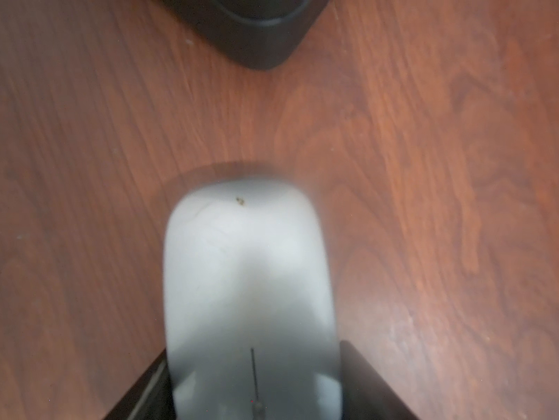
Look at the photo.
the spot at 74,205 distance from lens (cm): 9.0
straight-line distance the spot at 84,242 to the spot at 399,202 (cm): 13.4
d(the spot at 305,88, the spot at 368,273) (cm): 7.8
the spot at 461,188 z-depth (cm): 10.9
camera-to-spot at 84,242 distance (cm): 9.0
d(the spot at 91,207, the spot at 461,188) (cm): 15.7
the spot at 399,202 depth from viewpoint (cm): 10.6
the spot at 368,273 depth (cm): 10.5
